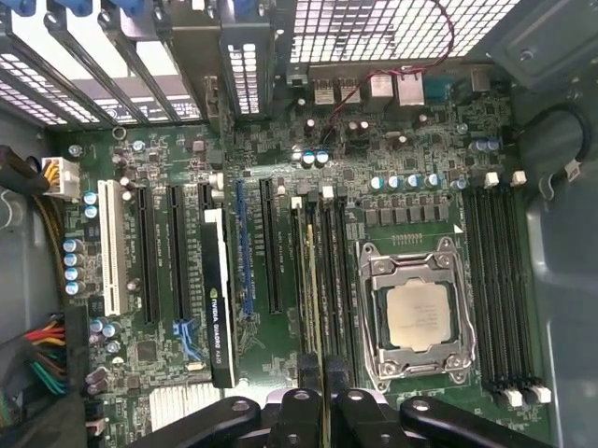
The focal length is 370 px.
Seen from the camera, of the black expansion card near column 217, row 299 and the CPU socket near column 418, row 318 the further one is the CPU socket.
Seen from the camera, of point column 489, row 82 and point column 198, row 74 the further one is point column 489, row 82.
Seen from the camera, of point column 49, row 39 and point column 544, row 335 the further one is point column 544, row 335.
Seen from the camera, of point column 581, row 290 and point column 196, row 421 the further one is point column 581, row 290.
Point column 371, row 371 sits 9.9 inches from the camera.
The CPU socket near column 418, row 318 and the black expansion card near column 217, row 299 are 5.6 inches apart.
